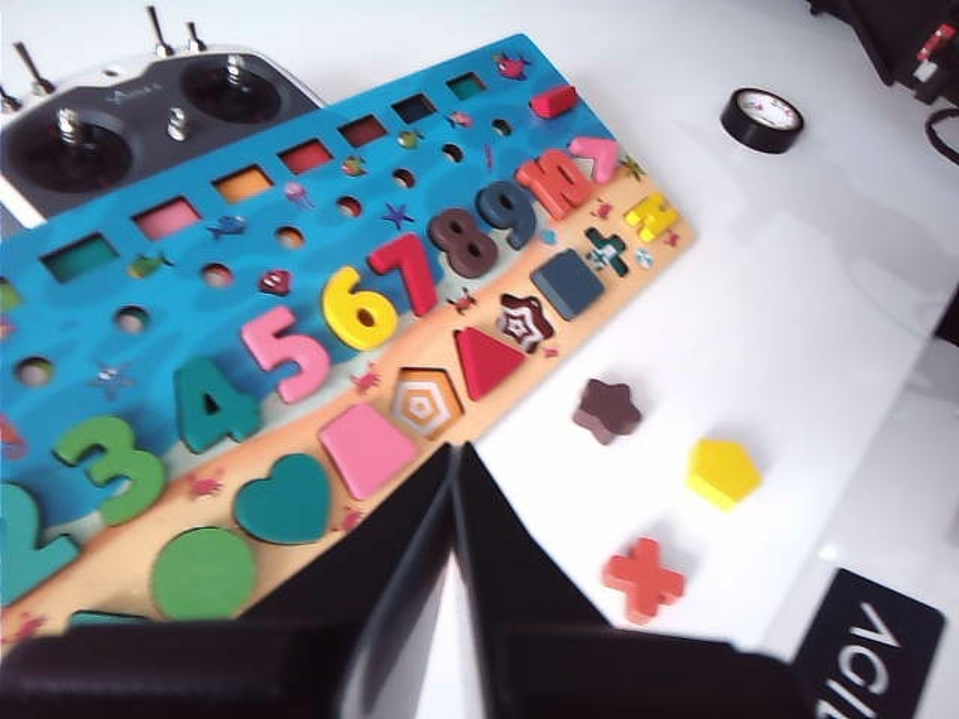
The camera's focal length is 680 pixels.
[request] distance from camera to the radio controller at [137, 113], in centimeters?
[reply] The radio controller at [137, 113] sits about 36.5 cm away.
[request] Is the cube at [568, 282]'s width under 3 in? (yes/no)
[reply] Yes.
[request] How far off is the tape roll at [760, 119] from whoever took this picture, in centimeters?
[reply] I'd estimate 61.2 cm.
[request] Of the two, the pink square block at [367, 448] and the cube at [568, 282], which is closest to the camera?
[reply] I'd say the pink square block.
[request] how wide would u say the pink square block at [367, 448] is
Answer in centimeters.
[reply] About 3.2 cm across.
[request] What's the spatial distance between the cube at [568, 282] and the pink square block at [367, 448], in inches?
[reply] About 6.5 in, straight-line.
